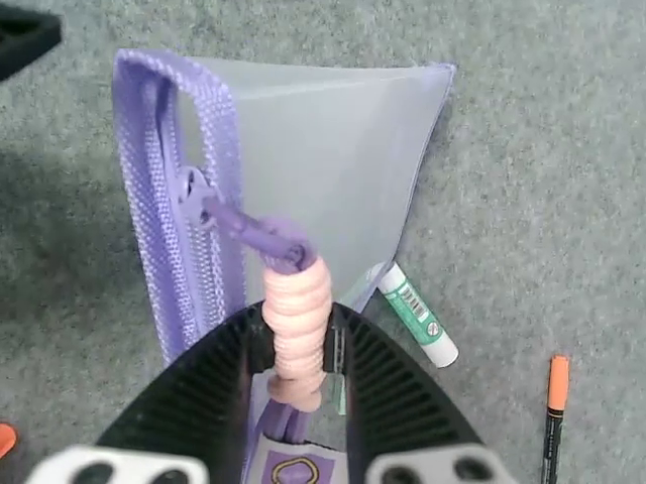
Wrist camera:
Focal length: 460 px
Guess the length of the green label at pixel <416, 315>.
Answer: 46 mm
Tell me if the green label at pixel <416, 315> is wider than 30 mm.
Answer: no
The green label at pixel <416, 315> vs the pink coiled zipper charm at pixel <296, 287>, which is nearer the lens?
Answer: the pink coiled zipper charm
